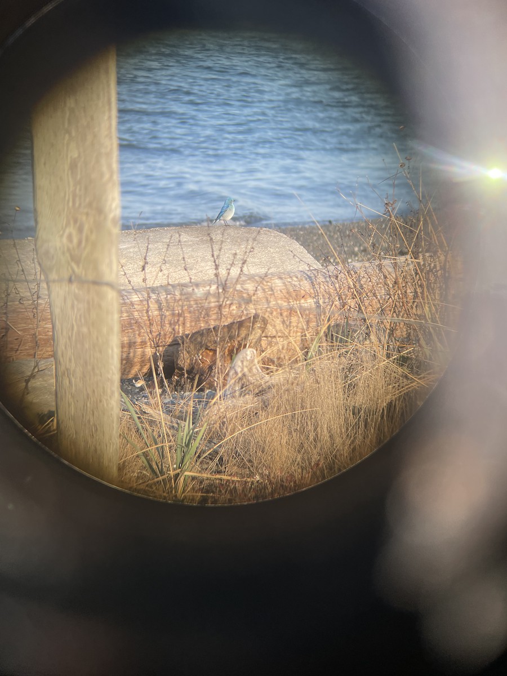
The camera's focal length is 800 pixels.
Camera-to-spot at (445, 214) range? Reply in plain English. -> Depth: 1.56 metres.
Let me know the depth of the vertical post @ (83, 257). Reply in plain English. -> 1.49 metres, roughly.
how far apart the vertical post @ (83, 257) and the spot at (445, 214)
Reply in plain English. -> Around 0.70 metres, point to point.
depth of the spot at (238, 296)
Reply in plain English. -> Roughly 1.66 metres from the viewpoint.
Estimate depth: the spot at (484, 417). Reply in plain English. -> Roughly 1.49 metres.
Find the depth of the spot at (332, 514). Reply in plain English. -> Around 1.55 metres.
